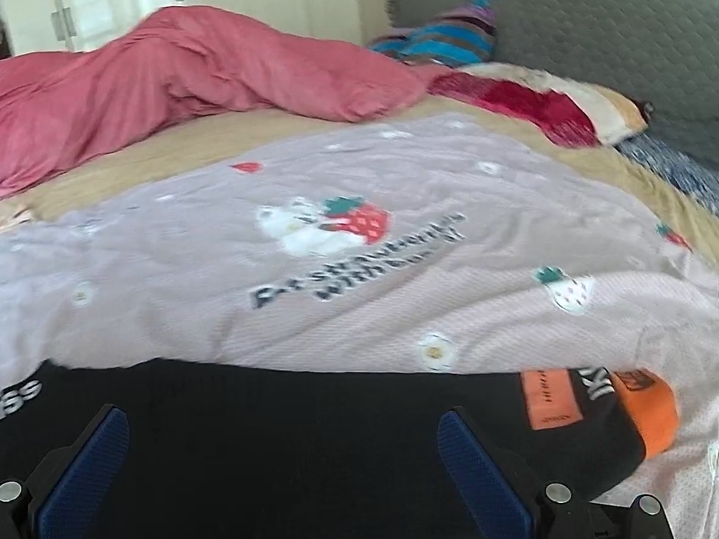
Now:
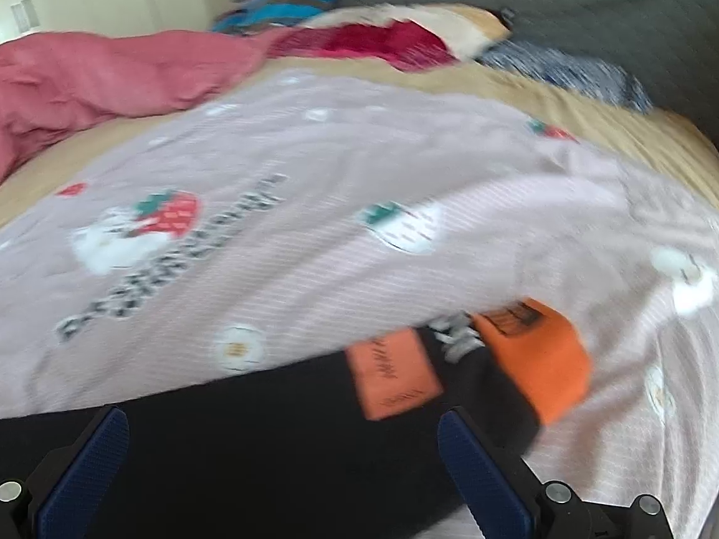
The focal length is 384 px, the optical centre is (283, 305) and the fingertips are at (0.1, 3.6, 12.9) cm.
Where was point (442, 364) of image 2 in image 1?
[584, 400]
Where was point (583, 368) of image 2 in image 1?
[674, 427]
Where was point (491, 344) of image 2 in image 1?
[619, 393]
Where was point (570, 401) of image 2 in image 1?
[661, 448]
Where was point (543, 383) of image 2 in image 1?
[650, 428]
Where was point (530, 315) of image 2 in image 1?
[644, 380]
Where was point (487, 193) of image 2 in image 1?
[625, 279]
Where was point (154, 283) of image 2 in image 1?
[353, 277]
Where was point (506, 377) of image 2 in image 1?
[627, 417]
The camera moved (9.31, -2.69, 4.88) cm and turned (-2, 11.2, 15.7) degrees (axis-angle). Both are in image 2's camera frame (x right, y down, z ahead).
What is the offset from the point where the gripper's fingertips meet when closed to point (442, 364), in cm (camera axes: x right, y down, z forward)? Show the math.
Same point in image 1: (584, 400)
Lens distortion: noticeable, but triangulation still works here
Without the rotation = (584, 400) rotated by (2, -11.2, -15.7) degrees = (488, 311)
Shift in y = 311 − 364 = -53 px
Pixels from centre = 311 − 305 = 6 px
Depth = (focal length × move down − pixels from centre × move ahead) / shift = (384 × (-2.69) − 6 × 4.88) / (-53) = (-1032.96 − 29.28) / (-53) = -1062.24 / (-53) = 20.0 cm
Right of the camera ≈ 8.9 cm
Down from the camera ≈ 3.3 cm
From the fingertips = (right, down, depth) − fingertips = (8.9, 3.3, 20.0) − (0.1, 3.6, 12.9) = (8.8, -0.3, 7.1) cm
Between the fingers? no
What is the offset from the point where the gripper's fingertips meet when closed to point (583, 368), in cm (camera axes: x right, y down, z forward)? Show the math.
Same point in image 1: (674, 427)
Lens distortion: too large to triangulate
Depth ≈ 14.9 cm
Right of the camera ≈ 15.3 cm
Down from the camera ≈ 3.2 cm
From the fingertips = (right, down, depth) − fingertips = (15.3, 3.2, 14.9) − (0.1, 3.6, 12.9) = (15.2, -0.4, 2.0) cm
Between the fingers? no
